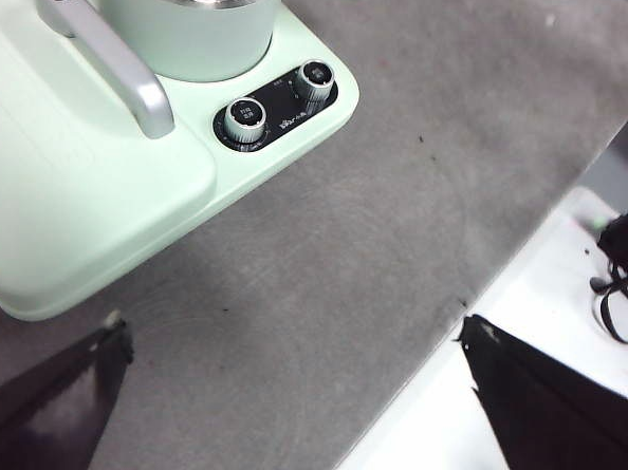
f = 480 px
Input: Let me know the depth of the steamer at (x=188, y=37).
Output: about 36.8 cm
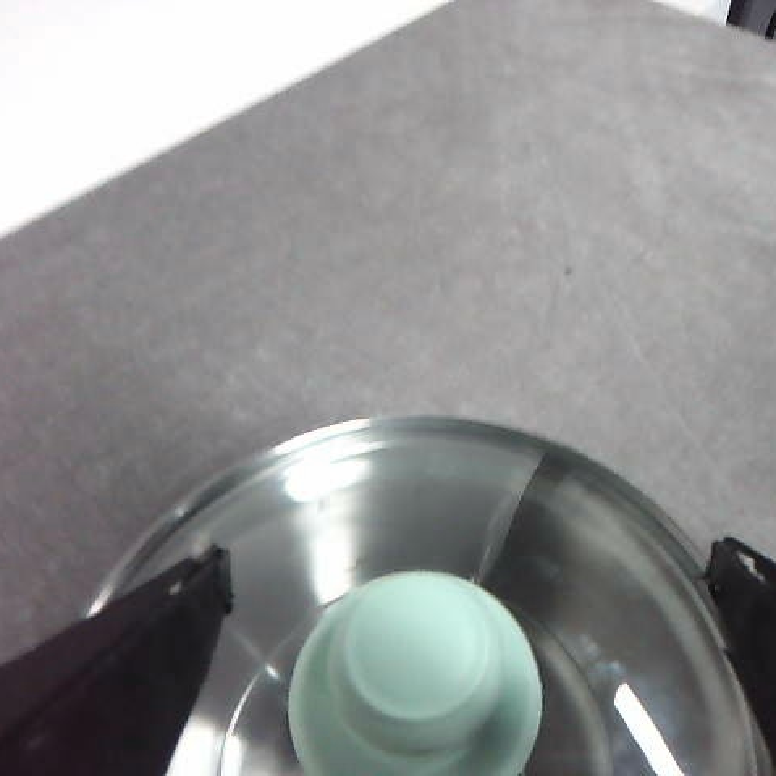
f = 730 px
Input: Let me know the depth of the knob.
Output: about 13.1 cm
